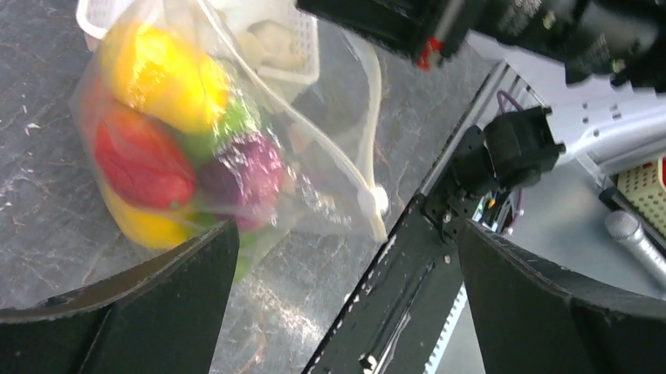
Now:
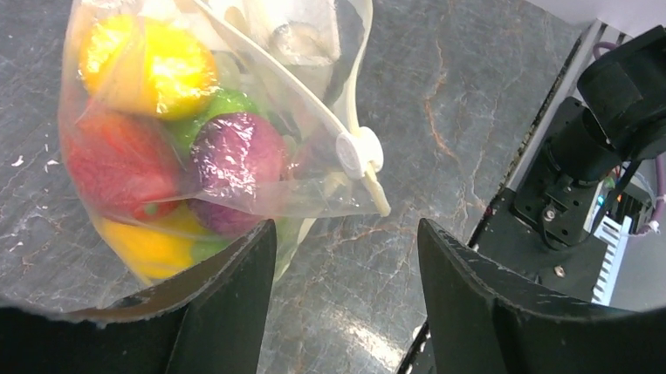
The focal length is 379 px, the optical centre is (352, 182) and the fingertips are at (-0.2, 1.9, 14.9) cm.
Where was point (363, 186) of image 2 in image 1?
[370, 222]
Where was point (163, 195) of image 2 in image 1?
[185, 196]
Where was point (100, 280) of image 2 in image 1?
[93, 243]
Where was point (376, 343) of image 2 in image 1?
[319, 304]
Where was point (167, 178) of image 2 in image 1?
[188, 182]
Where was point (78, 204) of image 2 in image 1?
[64, 171]
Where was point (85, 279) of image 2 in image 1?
[78, 241]
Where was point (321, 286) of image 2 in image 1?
[280, 259]
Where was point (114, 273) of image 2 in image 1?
[105, 238]
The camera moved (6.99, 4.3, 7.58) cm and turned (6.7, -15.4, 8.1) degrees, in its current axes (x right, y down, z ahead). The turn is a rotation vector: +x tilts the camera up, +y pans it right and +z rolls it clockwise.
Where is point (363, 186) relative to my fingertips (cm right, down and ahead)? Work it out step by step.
Same point in image 1: (370, 222)
Lens distortion: small
Without the rotation = (370, 222) rotated by (-6.7, 15.4, -8.1) degrees = (487, 260)
Disparity in x = 487 - 363 = 124 px
Pixels from centre = 487 - 352 = 135 px
Depth = (focal length * move right - pixels from centre * move ahead) / disparity = (379 * 6.99 - 135 * 7.58) / 124 = (2649.21 - 1023.3) / 124 = 1625.91 / 124 = 13.1 cm
Right of the camera = (x - centre x) * depth / focal length = (363 - 352) * 13.1 / 379 = 0.4 cm
Down from the camera = (y - centre y) * depth / focal length = (186 - 182) * 13.1 / 379 = 0.1 cm
Offset = (right, down, depth) - fingertips = (0.4, 0.1, 13.1) - (-0.2, 1.9, 14.9) = (0.6, -1.8, -1.8) cm
Would closing now pinch that exact spot? no
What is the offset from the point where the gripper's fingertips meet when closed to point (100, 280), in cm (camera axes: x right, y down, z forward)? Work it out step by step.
Same point in image 1: (93, 243)
Lens distortion: small
Without the rotation = (93, 243) rotated by (-6.7, 15.4, -8.1) degrees = (229, 305)
Disparity in x = 229 - 100 = 129 px
Pixels from centre = 229 - 352 = -123 px
Depth = (focal length * move right - pixels from centre * move ahead) / disparity = (379 * 6.99 - (-123) * 7.58) / 129 = (2649.21 - (-932.34)) / 129 = 3581.55 / 129 = 27.8 cm
Right of the camera ~ -18.7 cm
Down from the camera ~ 7.3 cm
Offset = (right, down, depth) - fingertips = (-18.7, 7.3, 27.8) - (-0.2, 1.9, 14.9) = (-18.5, 5.4, 12.9) cm
Would closing now pinch that exact spot? no
